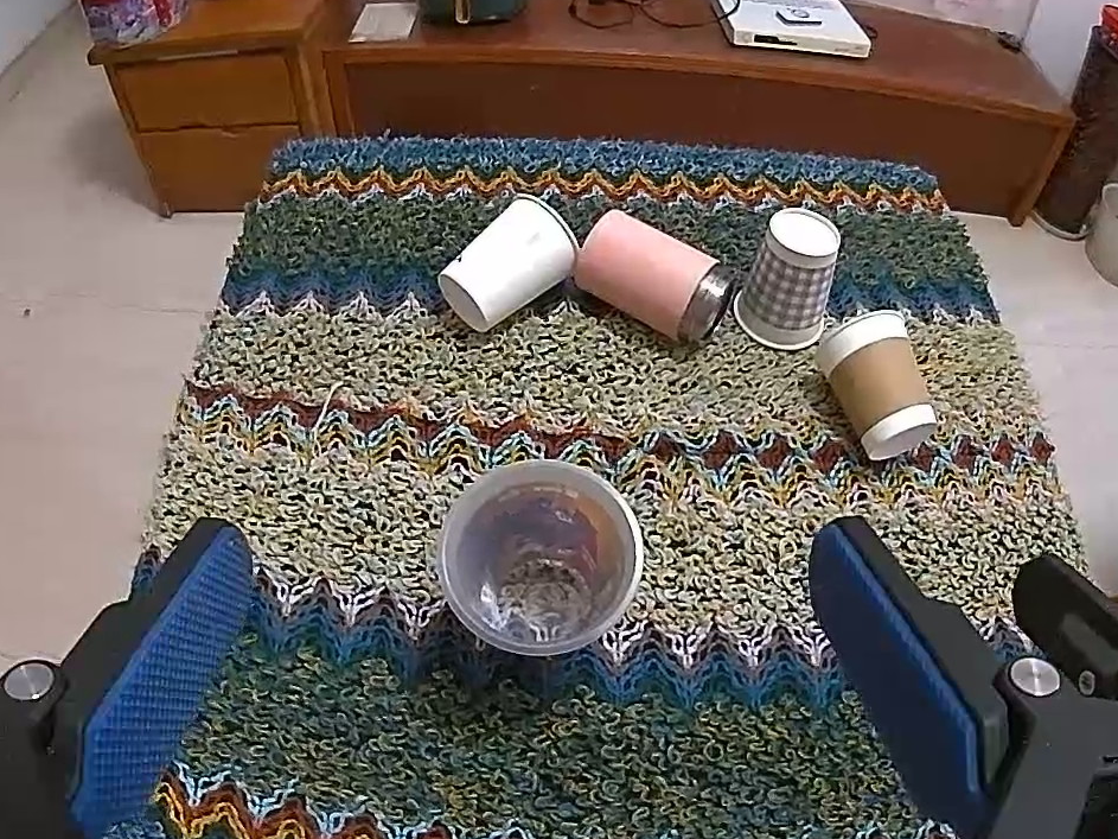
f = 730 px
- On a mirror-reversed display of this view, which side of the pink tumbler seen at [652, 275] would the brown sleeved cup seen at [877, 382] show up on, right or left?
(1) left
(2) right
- 1
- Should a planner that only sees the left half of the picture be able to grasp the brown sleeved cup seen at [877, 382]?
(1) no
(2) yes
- 1
